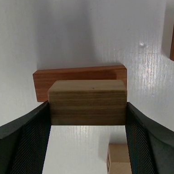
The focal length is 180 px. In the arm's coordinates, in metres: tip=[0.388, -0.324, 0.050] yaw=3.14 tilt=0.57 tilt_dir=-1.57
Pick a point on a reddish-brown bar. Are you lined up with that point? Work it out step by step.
Reddish-brown bar: pixel (80, 73)
Going straight down, the gripper lands at: (88, 105)
Error right in the picture ≈ -0.009 m
Error up in the picture ≈ 0.020 m
Picture right, in the arm's axes = (cos(yaw), sin(yaw)) = (cos(3.14), sin(3.14)) = (-1.000, 0.002)
Picture up, in the arm's axes = (-sin(yaw), cos(yaw)) = (-0.002, -1.000)
Move = error right · picture right + error up · picture up = -0.009 · (-1.000, 0.002) + 0.020 · (-0.002, -1.000) = (0.009, -0.020) m
Target = tip + move = (0.388, -0.324) + (0.009, -0.020) = (0.397, -0.344) m
Distance to move = √(0.009² + (-0.020)²) = 0.022 m
Lined up (within 0.02 m)? 0.022 ≥ 0.02, so no
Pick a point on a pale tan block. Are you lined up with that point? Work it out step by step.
Pale tan block: pixel (87, 99)
Going straight down, the gripper lands at: (88, 105)
Error right in the picture ≈ 0.000 m
Error up in the picture ≈ 0.011 m
Picture right, in the arm's axes = (cos(yaw), sin(yaw)) = (cos(3.14), sin(3.14)) = (-1.000, 0.002)
Picture up, in the arm's axes = (-sin(yaw), cos(yaw)) = (-0.002, -1.000)
Move = error right · picture right + error up · picture up = 0.000 · (-1.000, 0.002) + 0.011 · (-0.002, -1.000) = (0.000, -0.011) m
Target = tip + move = (0.388, -0.324) + (0.000, -0.011) = (0.388, -0.335) m
Distance to move = √(0.000² + (-0.011)²) = 0.011 m
Lined up (within 0.02 m)? 0.011 < 0.02, so yes
